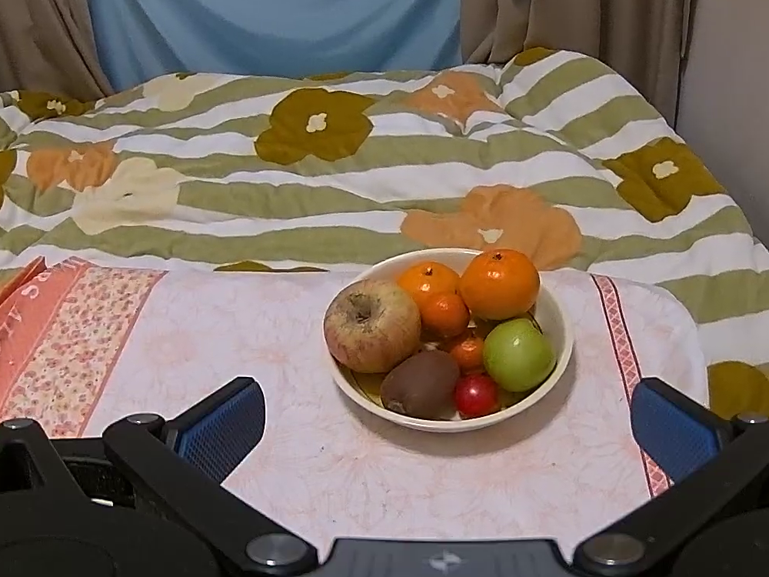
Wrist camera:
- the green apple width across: 4.7 cm
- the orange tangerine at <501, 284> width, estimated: 6.0 cm
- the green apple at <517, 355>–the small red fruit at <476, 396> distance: 4.3 cm
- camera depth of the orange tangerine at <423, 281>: 46.9 cm
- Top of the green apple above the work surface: 6.3 cm
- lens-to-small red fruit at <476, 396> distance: 40.6 cm
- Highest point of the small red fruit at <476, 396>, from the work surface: 3.1 cm
